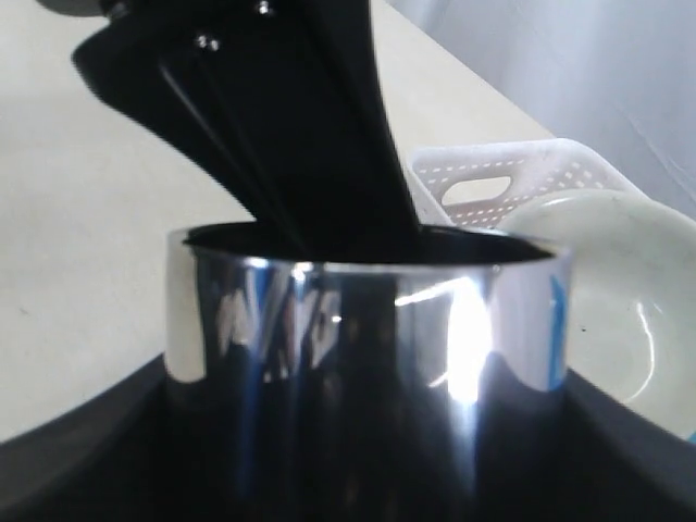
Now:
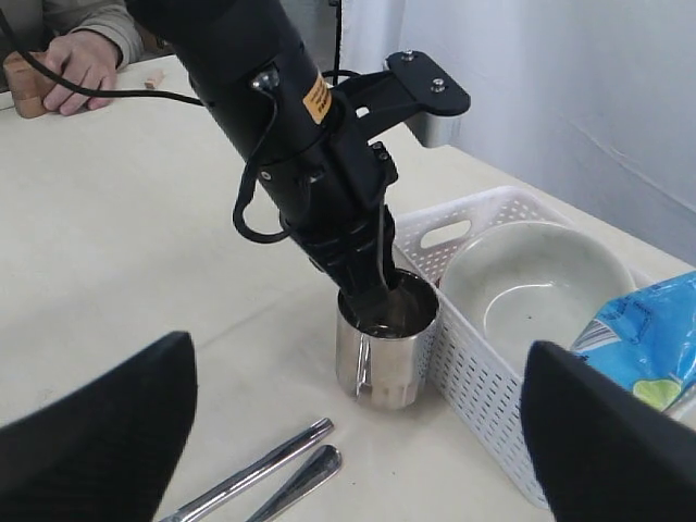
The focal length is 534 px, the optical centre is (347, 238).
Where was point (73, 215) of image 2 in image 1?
[19, 41]
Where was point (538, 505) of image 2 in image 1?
out of view
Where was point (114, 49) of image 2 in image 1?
out of view
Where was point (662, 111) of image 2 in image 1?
out of view
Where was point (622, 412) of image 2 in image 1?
on the gripper
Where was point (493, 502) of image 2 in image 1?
out of view
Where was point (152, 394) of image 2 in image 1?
on the gripper
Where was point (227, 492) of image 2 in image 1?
hidden
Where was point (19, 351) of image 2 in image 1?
out of view
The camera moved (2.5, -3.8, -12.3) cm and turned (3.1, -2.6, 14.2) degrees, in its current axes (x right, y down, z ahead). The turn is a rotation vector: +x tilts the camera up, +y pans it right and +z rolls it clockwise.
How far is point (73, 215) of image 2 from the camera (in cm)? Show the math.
Same point in image 1: (19, 41)
Lens distortion: small
Corrected for the turn = (19, 41) rotated by (-3.1, 2.6, -14.2) degrees = (23, 157)
Parallax in y = 157 - 215 = -58 px
Pixels from centre = 157 - 238 = -81 px
Depth = (focal length * move down - pixels from centre * move ahead) / parallax = (534 * (-3.8) - (-81) * (-12.3)) / (-58) = (-2029.2 - 996.3) / (-58) = -3025.5 / (-58) = 52.2 cm
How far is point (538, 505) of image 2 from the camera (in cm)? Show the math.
Same point in image 1: out of view, so can't triangulate
Depth by eye ~ 34.0 cm
